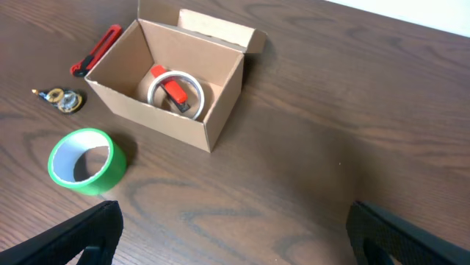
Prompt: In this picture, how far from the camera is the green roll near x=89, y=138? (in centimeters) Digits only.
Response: 36.9

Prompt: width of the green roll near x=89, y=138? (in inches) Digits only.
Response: 3.9

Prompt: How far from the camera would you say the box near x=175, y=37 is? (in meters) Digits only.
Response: 0.393

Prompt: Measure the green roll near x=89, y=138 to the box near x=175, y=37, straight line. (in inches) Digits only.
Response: 8.3

